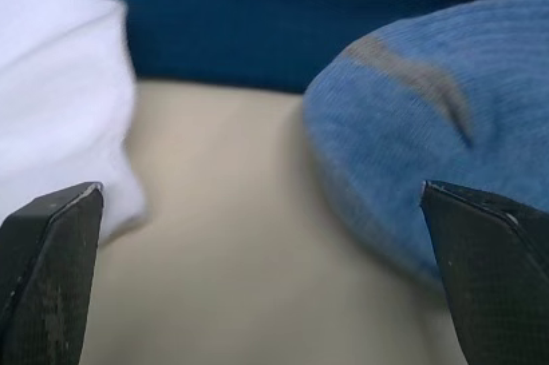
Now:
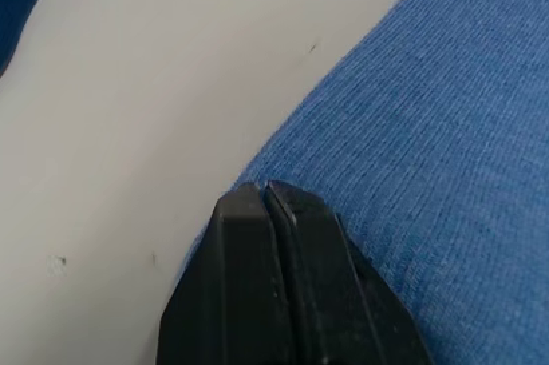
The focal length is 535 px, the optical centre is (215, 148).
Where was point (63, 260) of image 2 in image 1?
out of view
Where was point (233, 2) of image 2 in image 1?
out of view
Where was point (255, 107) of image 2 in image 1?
out of view
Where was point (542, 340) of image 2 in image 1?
out of view
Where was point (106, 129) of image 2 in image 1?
out of view
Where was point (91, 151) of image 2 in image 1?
out of view
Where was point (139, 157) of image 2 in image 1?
out of view
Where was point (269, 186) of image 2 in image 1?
on the gripper
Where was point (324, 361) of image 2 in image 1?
on the gripper
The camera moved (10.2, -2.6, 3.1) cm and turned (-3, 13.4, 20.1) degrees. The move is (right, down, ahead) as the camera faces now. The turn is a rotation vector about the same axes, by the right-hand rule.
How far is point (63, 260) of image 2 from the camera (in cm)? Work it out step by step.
Same point in image 1: out of view, so can't triangulate
Depth by eye ≈ 10.0 cm
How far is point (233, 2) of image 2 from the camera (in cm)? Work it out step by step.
Same point in image 1: out of view, so can't triangulate
Depth by eye ≈ 14.4 cm
